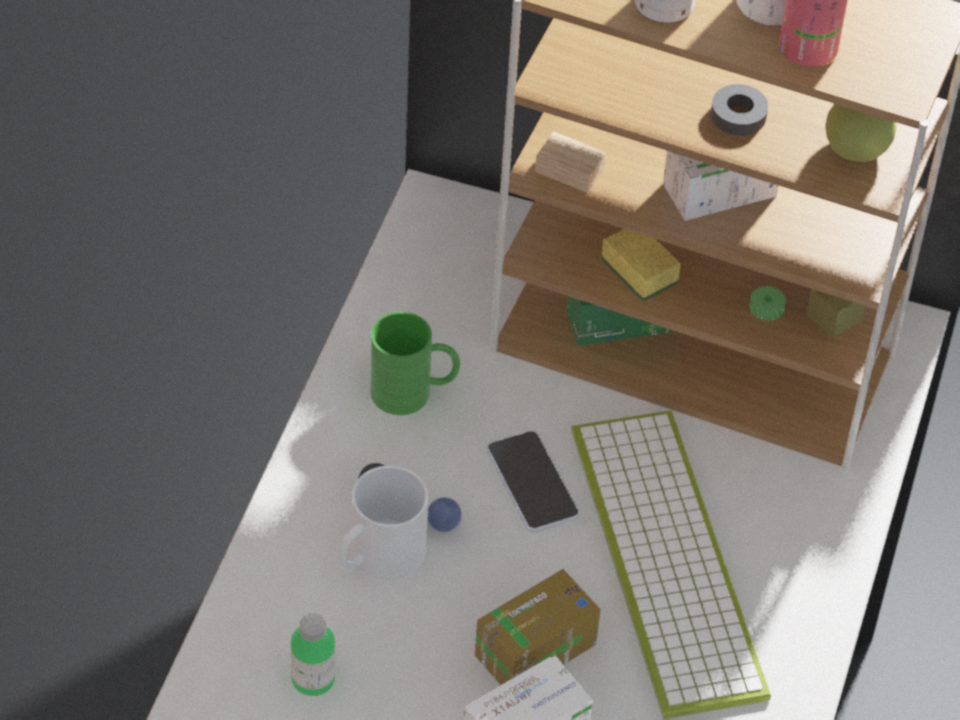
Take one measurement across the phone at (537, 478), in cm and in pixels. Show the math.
Actual size ~ 6.8 cm
Endpoints: (509, 493), (556, 469)
Size in the image = sqrt((556 - 509)**2 + (493 - 469)**2) = 53 px
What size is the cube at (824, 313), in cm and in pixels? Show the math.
Actual size ~ 6.0 cm
Endpoints: (807, 308), (855, 323)
Size in the image = sqrt((855 - 807)**2 + (323 - 308)**2) = 50 px
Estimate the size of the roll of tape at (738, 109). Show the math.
Actual size ~ 6.5 cm
Endpoints: (711, 105), (767, 114)
Size in the image = sqrt((767 - 711)**2 + (114 - 105)**2) = 57 px
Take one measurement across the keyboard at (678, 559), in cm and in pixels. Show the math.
Actual size ~ 13.2 cm
Endpoints: (618, 579), (719, 547)
Size in the image = sqrt((719 - 618)**2 + (579 - 547)**2) = 106 px
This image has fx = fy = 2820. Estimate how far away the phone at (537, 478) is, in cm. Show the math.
Distance = focal length * actual size / size in the image = 2820 * 6.8 / 53 = 361.8 cm
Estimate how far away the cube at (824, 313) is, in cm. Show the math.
Distance = focal length * actual size / size in the image = 2820 * 6.0 / 50 = 338.4 cm
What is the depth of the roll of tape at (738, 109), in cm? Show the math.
Distance = focal length * actual size / size in the image = 2820 * 6.5 / 57 = 321.6 cm
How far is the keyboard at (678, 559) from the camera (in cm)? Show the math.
Distance = focal length * actual size / size in the image = 2820 * 13.2 / 106 = 351.2 cm
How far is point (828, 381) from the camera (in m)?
3.577
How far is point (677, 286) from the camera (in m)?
3.471
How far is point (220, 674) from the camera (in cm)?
327.2
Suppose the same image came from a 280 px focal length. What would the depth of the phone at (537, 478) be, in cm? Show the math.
Distance = focal length * actual size / size in the image = 280 * 6.8 / 53 = 35.9 cm
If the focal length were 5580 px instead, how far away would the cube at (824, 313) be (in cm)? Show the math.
Distance = focal length * actual size / size in the image = 5580 * 6.0 / 50 = 669.6 cm
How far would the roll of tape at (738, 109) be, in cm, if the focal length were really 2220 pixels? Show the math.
Distance = focal length * actual size / size in the image = 2220 * 6.5 / 57 = 253.2 cm
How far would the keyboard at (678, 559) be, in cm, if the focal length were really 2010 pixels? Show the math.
Distance = focal length * actual size / size in the image = 2010 * 13.2 / 106 = 250.3 cm
